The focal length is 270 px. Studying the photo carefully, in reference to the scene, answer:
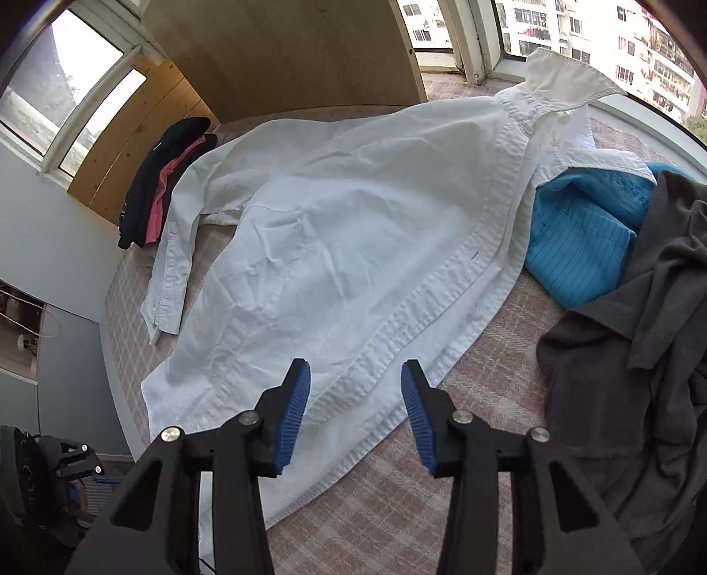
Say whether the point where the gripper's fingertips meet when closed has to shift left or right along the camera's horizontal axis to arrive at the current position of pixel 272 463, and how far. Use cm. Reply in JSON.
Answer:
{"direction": "left", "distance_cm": 2.4}

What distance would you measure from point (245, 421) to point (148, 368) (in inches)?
15.19

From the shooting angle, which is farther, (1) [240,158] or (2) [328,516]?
(1) [240,158]

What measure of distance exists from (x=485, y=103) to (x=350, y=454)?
0.942ft

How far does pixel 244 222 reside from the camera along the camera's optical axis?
20.4 cm

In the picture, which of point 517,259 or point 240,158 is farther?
point 240,158

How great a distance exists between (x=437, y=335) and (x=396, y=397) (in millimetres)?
50

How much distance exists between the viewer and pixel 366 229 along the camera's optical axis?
0.661ft

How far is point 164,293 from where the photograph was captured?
11.68 inches

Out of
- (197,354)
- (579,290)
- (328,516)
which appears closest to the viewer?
(579,290)

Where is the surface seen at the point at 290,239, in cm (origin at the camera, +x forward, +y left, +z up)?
(19.9, 4.8, 4.2)

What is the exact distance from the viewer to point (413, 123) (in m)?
0.191

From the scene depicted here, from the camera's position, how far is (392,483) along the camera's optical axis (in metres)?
0.152

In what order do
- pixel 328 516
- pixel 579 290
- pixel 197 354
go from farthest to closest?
pixel 197 354 → pixel 328 516 → pixel 579 290

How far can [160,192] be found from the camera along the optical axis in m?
0.316

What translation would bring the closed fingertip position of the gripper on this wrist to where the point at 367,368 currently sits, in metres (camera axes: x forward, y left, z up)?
(0.044, -0.008, -0.011)

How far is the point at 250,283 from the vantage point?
0.195 m

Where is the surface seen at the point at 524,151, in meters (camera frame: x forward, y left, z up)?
(0.144, -0.120, 0.102)

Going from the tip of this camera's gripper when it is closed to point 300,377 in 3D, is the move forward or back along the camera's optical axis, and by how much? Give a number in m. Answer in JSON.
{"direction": "back", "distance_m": 0.025}

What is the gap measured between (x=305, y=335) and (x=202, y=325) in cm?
10.2

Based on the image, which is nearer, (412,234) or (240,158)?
(412,234)

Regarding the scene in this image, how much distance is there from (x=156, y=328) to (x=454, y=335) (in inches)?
14.65

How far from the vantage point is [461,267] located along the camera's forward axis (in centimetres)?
18.1

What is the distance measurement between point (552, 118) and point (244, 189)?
12.23 inches

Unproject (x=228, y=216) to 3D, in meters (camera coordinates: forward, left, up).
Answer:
(0.285, 0.148, 0.093)

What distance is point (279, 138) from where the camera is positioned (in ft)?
0.880

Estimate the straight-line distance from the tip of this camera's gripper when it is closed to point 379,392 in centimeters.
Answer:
5.5
